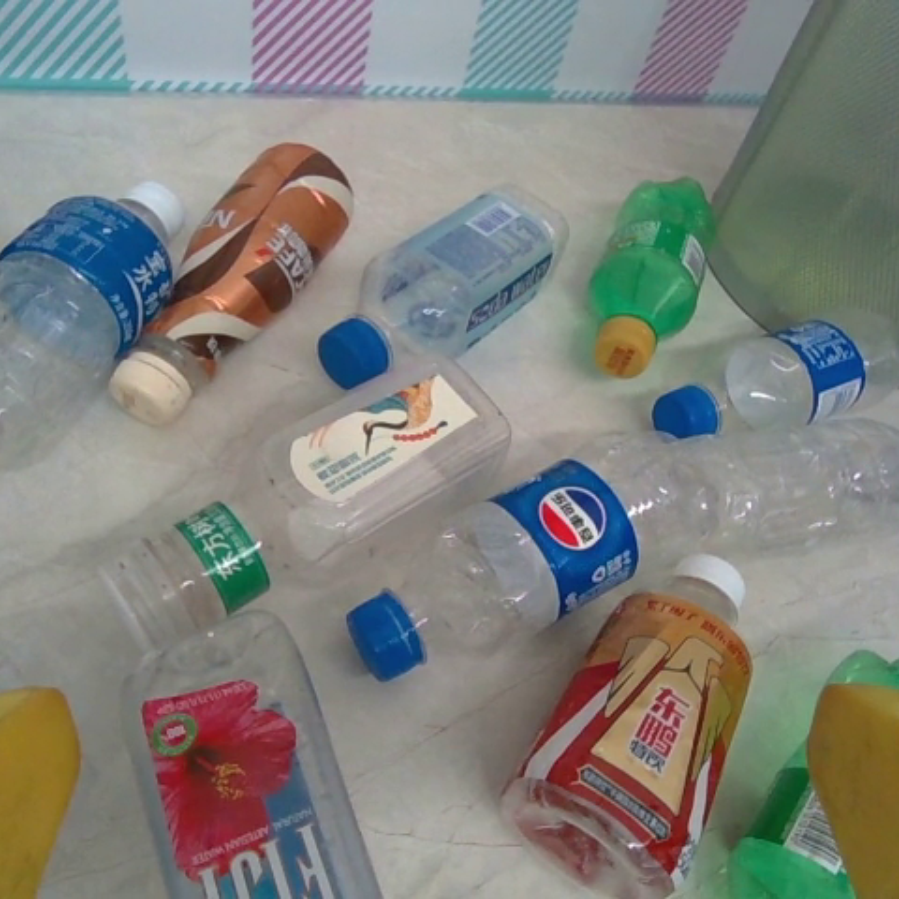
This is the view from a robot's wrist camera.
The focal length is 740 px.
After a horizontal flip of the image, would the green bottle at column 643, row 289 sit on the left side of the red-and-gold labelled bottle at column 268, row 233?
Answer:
yes
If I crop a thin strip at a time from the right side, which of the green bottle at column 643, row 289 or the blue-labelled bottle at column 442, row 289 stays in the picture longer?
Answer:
the blue-labelled bottle
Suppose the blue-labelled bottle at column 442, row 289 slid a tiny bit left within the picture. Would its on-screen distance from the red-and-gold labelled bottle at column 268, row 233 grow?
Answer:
no
